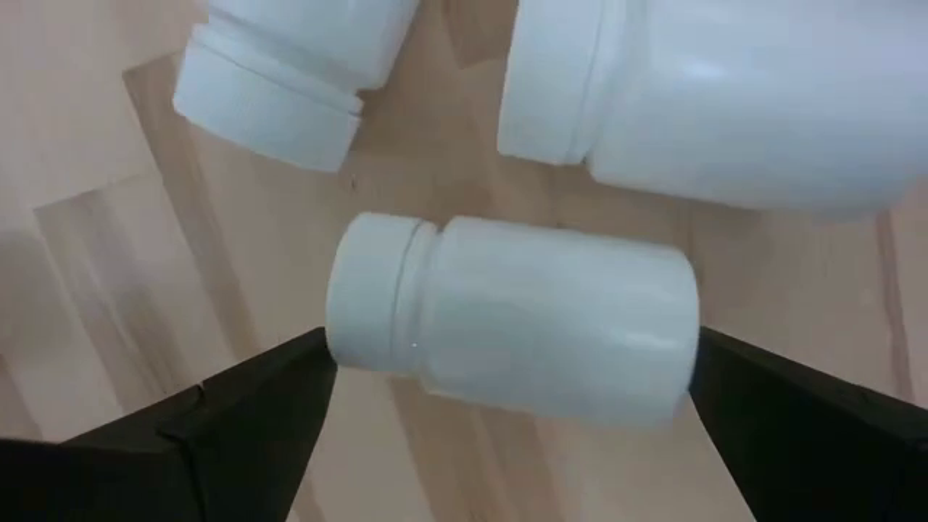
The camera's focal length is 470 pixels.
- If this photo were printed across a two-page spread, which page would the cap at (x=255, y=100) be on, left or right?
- left
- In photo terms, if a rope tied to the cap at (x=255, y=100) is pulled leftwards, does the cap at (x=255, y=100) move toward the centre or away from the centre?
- away from the centre
